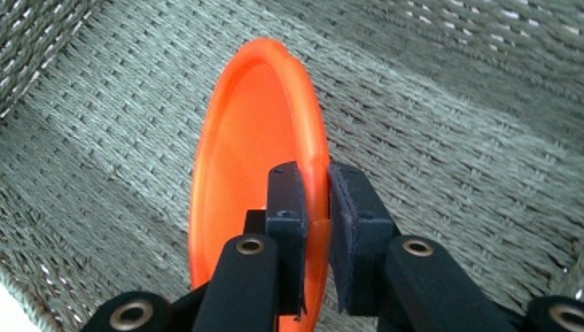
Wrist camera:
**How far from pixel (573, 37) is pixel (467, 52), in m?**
0.056 m

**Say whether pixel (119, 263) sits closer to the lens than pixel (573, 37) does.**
no

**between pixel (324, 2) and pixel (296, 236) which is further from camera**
pixel (324, 2)

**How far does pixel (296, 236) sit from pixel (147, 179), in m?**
0.193 m

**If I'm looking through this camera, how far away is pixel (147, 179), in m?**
0.240 m

